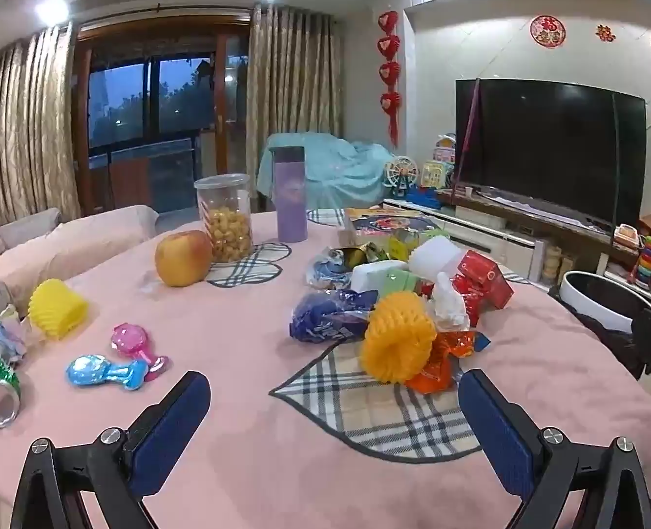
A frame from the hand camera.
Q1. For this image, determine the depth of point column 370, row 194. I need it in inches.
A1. Looks like 81.8 in.

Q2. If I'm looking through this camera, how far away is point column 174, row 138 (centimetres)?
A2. Roughly 331.2 cm from the viewpoint.

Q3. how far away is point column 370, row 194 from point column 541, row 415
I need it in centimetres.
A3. My estimate is 200.0 cm.

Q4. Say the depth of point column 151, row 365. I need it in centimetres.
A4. That's 24.5 cm.

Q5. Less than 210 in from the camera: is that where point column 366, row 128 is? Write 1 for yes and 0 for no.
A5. 1

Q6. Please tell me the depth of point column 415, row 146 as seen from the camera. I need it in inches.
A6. Somewhere near 85.2 in.

